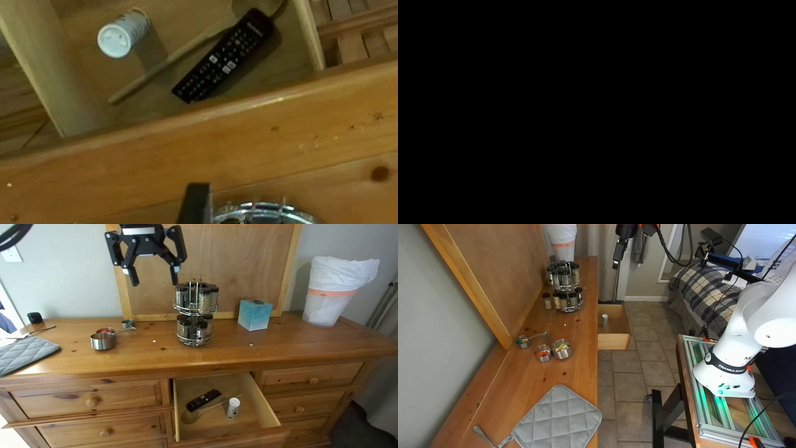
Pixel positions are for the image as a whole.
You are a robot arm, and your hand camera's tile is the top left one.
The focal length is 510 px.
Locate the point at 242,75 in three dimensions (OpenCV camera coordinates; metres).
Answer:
(0.062, -0.051, 0.721)

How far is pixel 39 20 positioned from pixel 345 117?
42.2 cm

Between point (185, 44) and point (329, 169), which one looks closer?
point (329, 169)

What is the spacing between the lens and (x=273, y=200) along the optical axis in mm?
504

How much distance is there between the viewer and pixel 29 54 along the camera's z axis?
2.081 feet

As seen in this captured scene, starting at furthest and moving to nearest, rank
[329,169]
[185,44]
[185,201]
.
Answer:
[185,44] > [329,169] > [185,201]

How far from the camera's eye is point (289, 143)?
0.47 m

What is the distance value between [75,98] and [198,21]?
194 mm

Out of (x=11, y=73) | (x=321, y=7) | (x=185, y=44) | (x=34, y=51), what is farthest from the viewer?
(x=11, y=73)

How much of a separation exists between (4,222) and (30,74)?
0.572ft

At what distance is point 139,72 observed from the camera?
747 millimetres

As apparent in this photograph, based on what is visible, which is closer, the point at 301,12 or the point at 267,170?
the point at 267,170

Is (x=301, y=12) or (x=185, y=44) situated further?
(x=185, y=44)

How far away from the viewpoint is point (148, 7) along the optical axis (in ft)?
2.31

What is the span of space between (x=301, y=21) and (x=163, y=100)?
0.28m

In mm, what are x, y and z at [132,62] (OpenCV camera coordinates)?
(-93, -70, 741)

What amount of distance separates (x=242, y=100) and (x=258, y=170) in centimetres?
7.4

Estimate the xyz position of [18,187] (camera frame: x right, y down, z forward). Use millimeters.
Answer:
(-186, 79, 550)

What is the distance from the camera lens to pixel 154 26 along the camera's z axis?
2.340 feet

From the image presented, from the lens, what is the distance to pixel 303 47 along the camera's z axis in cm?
68.0

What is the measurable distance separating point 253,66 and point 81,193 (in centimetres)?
30.2

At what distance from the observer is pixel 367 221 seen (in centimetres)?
49.9

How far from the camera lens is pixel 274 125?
18.34 inches
